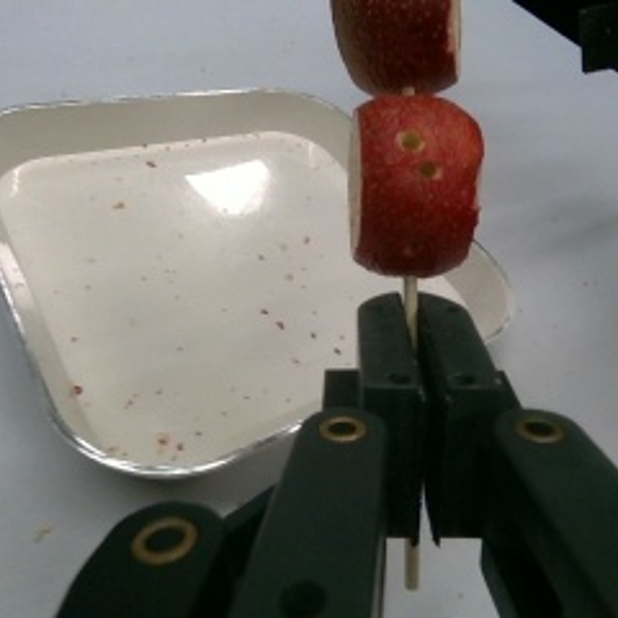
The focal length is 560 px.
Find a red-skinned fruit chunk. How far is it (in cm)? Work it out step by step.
Position in the image: (415, 137)
Edges: (415, 96), (415, 276)
Size in the image = 276 - 96 = 180 px
Actual size: about 2.8 cm
Distance = focal length * actual size / size in the image = 560 * 2.8 / 180 = 8.7 cm
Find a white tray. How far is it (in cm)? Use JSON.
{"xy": [158, 204], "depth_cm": 20.0}
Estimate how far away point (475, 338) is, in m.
0.09
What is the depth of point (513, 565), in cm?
6.8
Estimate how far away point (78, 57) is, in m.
0.26
